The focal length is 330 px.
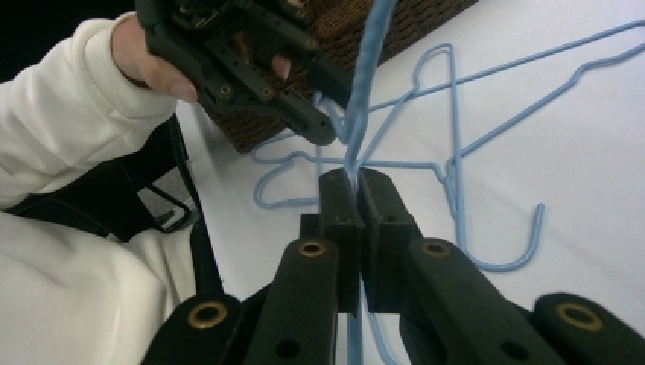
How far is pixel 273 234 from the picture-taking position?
30.8cm

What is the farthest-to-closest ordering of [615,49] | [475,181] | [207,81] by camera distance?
1. [615,49]
2. [475,181]
3. [207,81]

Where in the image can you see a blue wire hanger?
(364, 84)

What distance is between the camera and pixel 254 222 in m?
0.33

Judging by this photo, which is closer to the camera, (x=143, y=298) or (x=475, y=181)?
(x=475, y=181)

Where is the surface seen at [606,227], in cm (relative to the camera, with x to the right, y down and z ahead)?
(17.8, 2.8, 20.5)

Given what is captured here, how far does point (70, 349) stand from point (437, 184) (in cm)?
35.4

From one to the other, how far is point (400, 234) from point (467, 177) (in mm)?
214

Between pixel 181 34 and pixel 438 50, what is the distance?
285 millimetres

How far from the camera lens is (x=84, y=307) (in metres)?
0.32

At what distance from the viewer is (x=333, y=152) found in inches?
13.40

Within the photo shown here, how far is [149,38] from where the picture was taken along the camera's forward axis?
0.19m

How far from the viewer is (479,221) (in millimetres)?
238

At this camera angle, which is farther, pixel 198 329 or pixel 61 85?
pixel 61 85

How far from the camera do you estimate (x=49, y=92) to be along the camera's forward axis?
0.944 ft

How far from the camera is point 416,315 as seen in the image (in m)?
0.07

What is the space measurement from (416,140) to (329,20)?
0.508ft

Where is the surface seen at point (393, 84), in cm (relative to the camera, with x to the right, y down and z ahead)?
(8.0, -10.9, 36.9)
